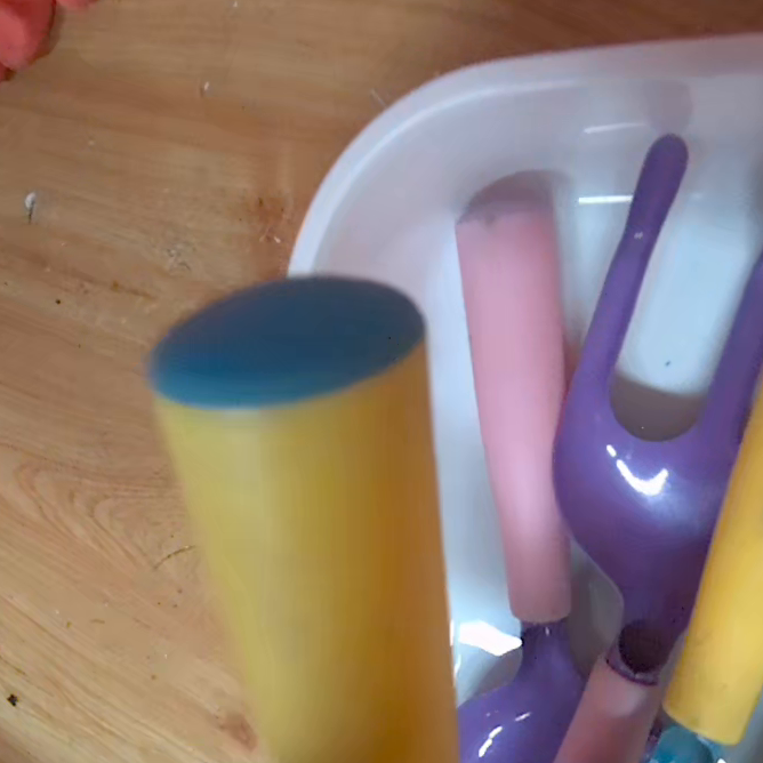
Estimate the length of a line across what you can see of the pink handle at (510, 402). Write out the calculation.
Physical size ≈ 2.1 cm
Edge pixels: (478, 406), (562, 396)
Size in the image = √((562 - 478)² + (406 - 396)²) = 85 px
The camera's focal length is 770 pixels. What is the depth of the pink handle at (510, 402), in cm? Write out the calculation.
Distance = focal length × physical size / size in the image = 770 × 2.1 / 85 = 19.0 cm
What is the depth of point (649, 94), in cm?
14.2
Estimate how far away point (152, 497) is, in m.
0.285
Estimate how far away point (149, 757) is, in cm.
30.9
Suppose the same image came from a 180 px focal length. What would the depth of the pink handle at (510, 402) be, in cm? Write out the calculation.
Distance = focal length × physical size / size in the image = 180 × 2.1 / 85 = 4.4 cm
